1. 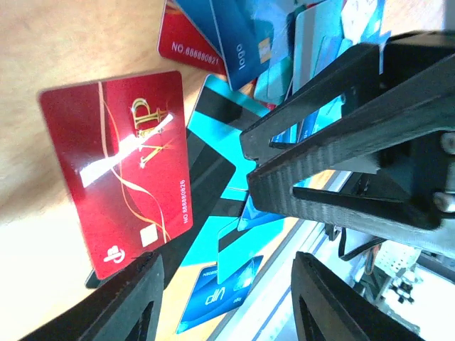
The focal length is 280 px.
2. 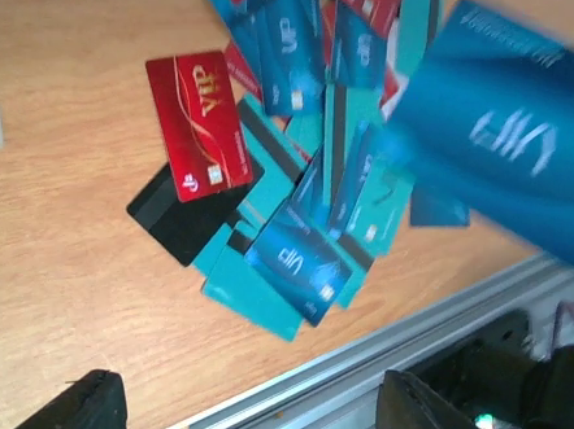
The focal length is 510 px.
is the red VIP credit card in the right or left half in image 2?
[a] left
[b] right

a

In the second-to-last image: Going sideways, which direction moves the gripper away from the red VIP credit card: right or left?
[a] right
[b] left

a

